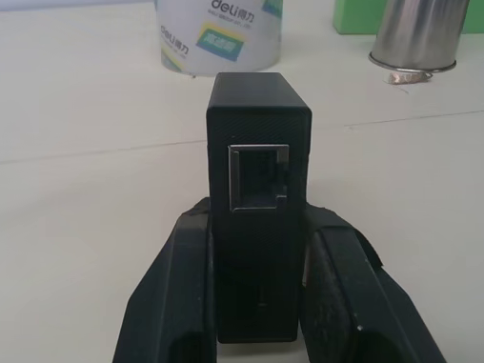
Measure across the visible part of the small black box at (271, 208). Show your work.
True size ≈ 2.0 cm
Opposite edges: (211, 208), (304, 208)
Apparent size = 304 − 211 = 93 px
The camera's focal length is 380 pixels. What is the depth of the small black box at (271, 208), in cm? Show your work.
Distance from the camera = focal length × true size ÷ apparent size = 380 × 2.0 ÷ 93 = 8.2 cm
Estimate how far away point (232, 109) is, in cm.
7.6
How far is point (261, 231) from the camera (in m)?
0.081
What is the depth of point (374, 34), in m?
0.336
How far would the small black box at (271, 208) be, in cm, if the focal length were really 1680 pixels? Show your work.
Distance from the camera = focal length × true size ÷ apparent size = 1680 × 2.0 ÷ 93 = 36.1 cm
